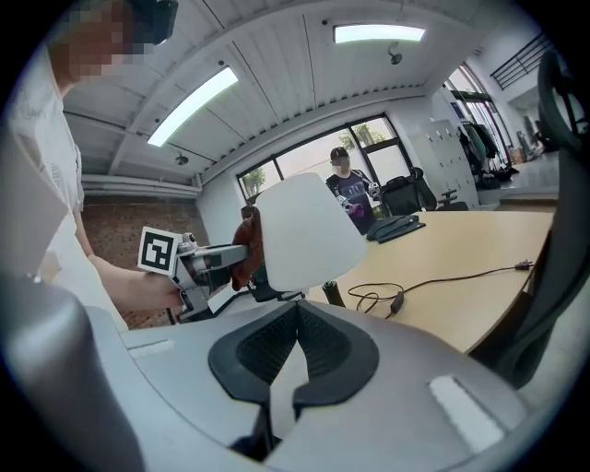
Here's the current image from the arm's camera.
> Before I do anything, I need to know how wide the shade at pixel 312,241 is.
~15.2 centimetres
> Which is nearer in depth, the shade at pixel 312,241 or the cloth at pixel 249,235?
The shade
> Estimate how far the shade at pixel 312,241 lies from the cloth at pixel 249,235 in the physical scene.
~12.2 centimetres
